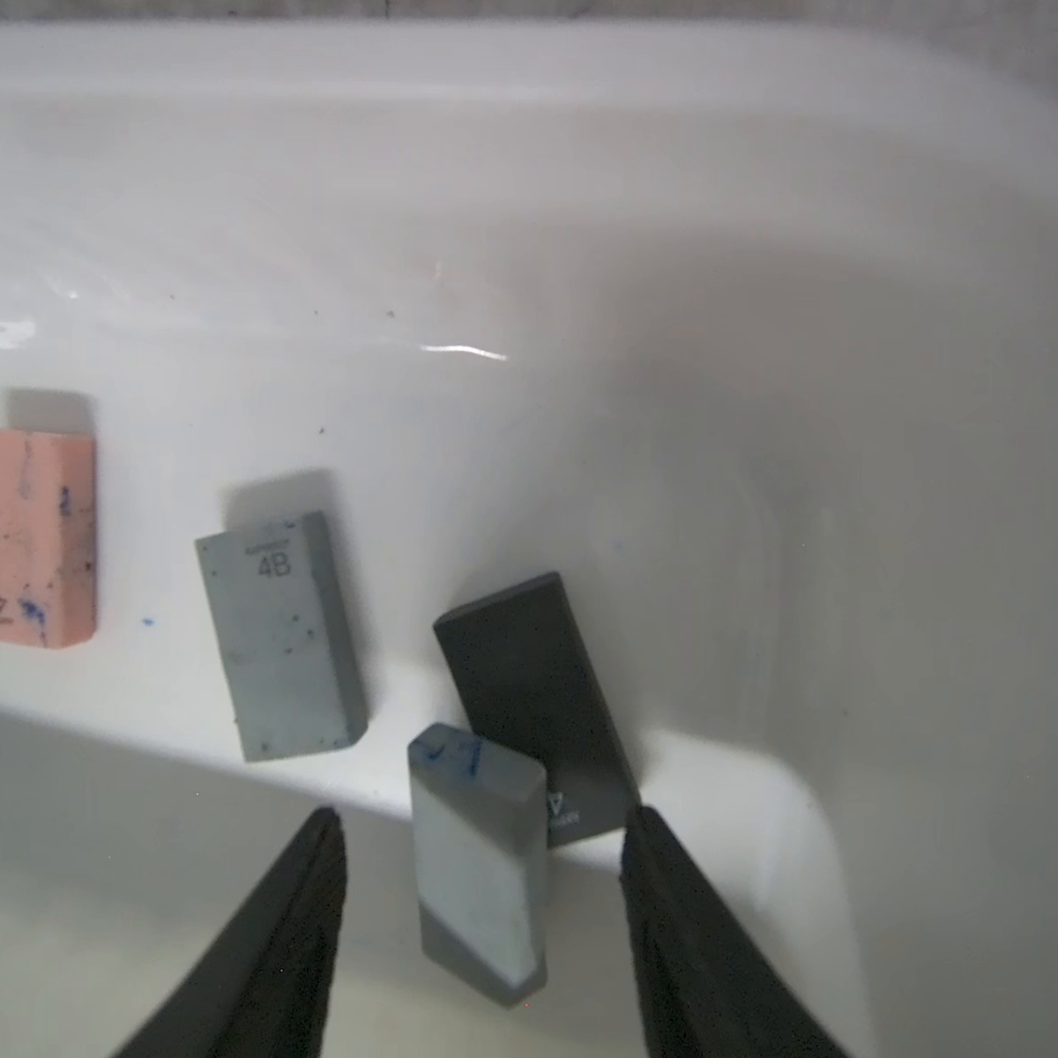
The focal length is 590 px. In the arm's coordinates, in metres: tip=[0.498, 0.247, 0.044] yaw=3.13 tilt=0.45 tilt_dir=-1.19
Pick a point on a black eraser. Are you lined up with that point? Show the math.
Black eraser: at (512, 644)
Where the gripper would land: (500, 822)
Offset right in the picture: about 0.001 m
Offset up in the picture: about 0.027 m
Picture right, in the arm's axes = (cos(yaw), sin(yaw)) = (cos(3.13), sin(3.13)) = (-1.000, 0.012)
Picture up, in the arm's axes = (-sin(yaw), cos(yaw)) = (-0.012, -1.000)
Move = offset right * picture right + offset up * picture up = 0.001 * (-1.000, 0.012) + 0.027 * (-0.012, -1.000) = (-0.001, -0.027) m
Target = tip + move = (0.498, 0.247) + (-0.001, -0.027) = (0.497, 0.220) m
Distance to move = sqrt((-0.001)^2 + (-0.027)^2) = 0.027 m
Lined up (within 0.02 m)? 0.027 >= 0.02, so no
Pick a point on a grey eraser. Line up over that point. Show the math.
Grey eraser: at (271, 582)
Where the gripper would land: (500, 822)
Offset right in the picture: about -0.046 m
Offset up in the picture: about 0.036 m
Picture right, in the arm's axes = (cos(yaw), sin(yaw)) = (cos(3.13), sin(3.13)) = (-1.000, 0.012)
Picture up, in the arm's axes = (-sin(yaw), cos(yaw)) = (-0.012, -1.000)
Move = offset right * picture right + offset up * picture up = -0.046 * (-1.000, 0.012) + 0.036 * (-0.012, -1.000) = (0.046, -0.037) m
Target = tip + move = (0.498, 0.247) + (0.046, -0.037) = (0.544, 0.210) m
Distance to move = sqrt(0.046^2 + (-0.037)^2) = 0.059 m
Lined up to begin with (within 0.02 m)? 0.059 >= 0.02, so no
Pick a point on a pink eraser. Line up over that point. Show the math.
Pink eraser: at (30, 472)
Where the gripper would land: (500, 822)
Offset right in the picture: about -0.101 m
Offset up in the picture: about 0.056 m
Picture right, in the arm's axes = (cos(yaw), sin(yaw)) = (cos(3.13), sin(3.13)) = (-1.000, 0.012)
Picture up, in the arm's axes = (-sin(yaw), cos(yaw)) = (-0.012, -1.000)
Move = offset right * picture right + offset up * picture up = -0.101 * (-1.000, 0.012) + 0.056 * (-0.012, -1.000) = (0.100, -0.057) m
Target = tip + move = (0.498, 0.247) + (0.100, -0.057) = (0.598, 0.190) m
Distance to move = sqrt(0.100^2 + (-0.057)^2) = 0.115 m
Lined up to begin with (within 0.02 m)? 0.115 >= 0.02, so no
